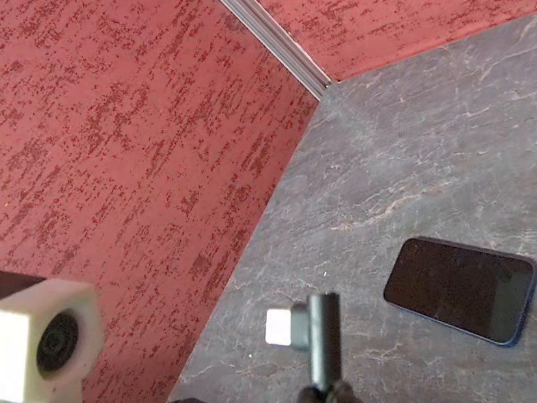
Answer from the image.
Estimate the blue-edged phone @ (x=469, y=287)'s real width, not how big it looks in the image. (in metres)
Looks like 0.070m.

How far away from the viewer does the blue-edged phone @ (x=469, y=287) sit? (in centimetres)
Maybe 39.4cm.

